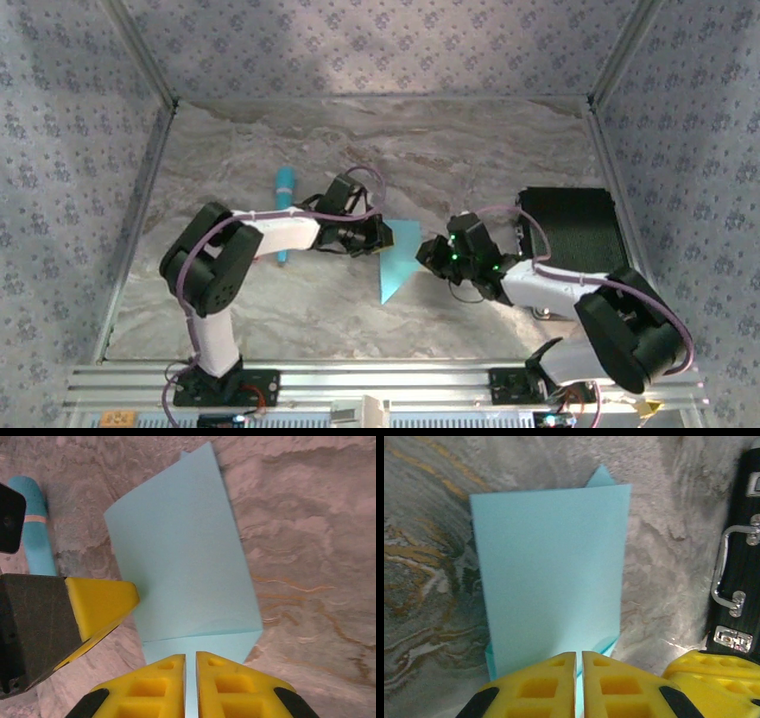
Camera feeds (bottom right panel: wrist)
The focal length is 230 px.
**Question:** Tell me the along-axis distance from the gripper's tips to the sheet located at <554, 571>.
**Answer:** about 2.4 centimetres

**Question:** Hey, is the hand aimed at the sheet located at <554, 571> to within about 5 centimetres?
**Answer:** yes

